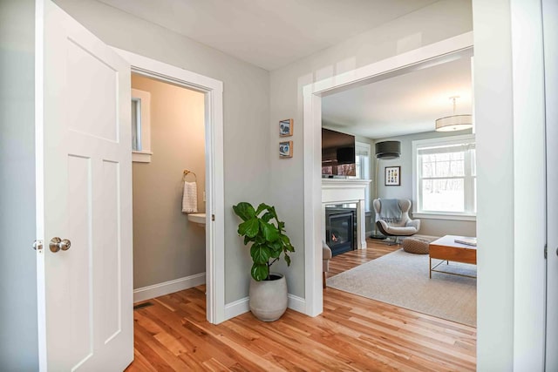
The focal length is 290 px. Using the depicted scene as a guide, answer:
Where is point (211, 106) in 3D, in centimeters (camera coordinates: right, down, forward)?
(-58, -68, 248)

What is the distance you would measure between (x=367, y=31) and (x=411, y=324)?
243 cm

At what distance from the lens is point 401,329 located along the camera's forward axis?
2.35 meters

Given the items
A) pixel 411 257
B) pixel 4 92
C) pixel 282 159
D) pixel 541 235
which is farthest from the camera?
pixel 411 257

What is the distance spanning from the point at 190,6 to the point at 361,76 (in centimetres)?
133

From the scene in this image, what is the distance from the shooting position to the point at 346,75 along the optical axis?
236 centimetres

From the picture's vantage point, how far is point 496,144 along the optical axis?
4.18 feet

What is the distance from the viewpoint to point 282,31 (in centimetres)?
223

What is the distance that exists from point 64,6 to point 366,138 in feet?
20.7

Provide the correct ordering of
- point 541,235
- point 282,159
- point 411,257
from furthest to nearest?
point 411,257, point 282,159, point 541,235

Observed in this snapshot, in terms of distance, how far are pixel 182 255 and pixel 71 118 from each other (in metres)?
2.21

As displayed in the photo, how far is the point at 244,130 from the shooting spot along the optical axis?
8.95 ft

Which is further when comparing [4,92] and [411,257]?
[411,257]

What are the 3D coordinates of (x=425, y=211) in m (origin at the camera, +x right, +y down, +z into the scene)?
(3.28, 0.57, 6.44)

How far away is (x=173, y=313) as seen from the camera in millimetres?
2668

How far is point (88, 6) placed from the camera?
1803mm

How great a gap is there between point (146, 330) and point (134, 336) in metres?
0.10

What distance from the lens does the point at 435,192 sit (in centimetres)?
631

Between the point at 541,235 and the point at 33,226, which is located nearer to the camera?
the point at 541,235

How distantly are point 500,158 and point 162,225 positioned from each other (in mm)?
2997

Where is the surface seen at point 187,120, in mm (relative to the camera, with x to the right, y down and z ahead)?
(-1076, -772, 3389)

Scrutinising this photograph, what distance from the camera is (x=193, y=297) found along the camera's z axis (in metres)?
3.07

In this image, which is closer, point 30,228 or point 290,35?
point 30,228
